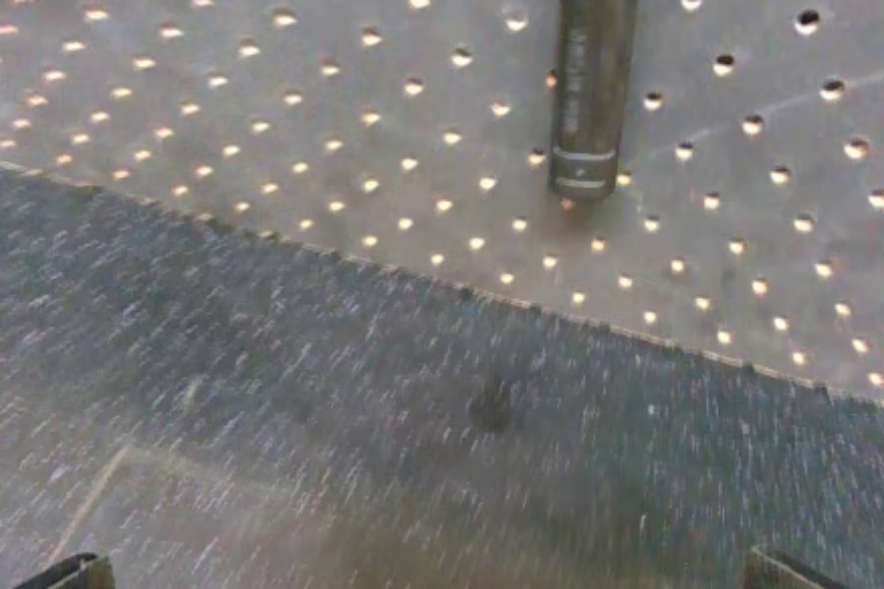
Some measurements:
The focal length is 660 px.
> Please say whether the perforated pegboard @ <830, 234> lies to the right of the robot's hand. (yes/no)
yes
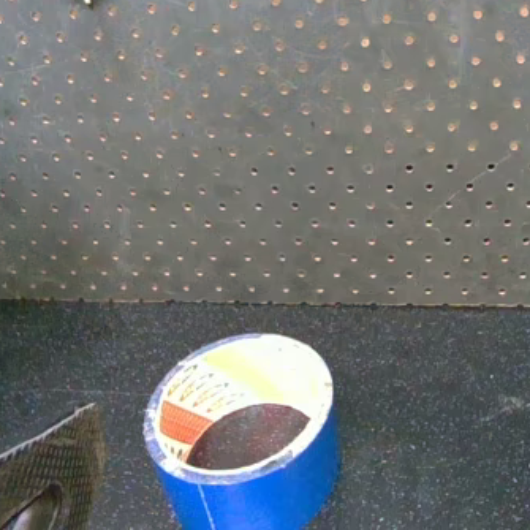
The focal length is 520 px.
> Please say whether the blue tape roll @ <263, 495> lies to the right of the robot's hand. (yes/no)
no
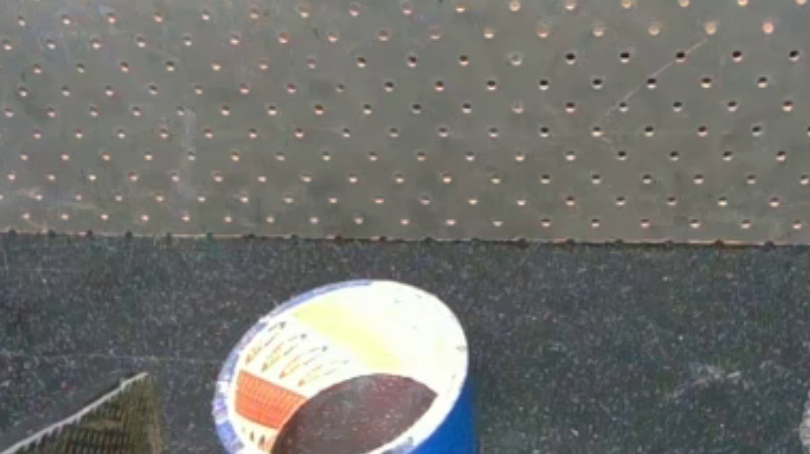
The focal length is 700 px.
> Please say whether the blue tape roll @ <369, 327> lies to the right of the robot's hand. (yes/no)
no
